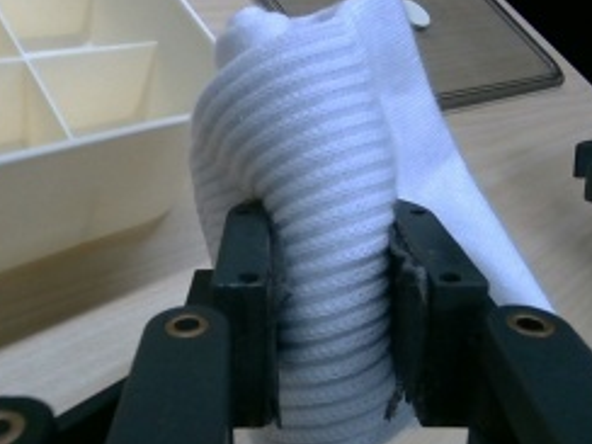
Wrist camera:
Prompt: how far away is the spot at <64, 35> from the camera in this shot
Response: About 274 mm

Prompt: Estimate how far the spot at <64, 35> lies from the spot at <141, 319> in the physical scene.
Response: About 164 mm

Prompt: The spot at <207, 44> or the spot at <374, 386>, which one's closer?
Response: The spot at <374, 386>

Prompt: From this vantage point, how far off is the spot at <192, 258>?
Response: About 236 mm

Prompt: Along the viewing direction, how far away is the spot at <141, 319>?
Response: About 211 mm

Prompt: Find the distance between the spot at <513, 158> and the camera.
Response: About 397 mm

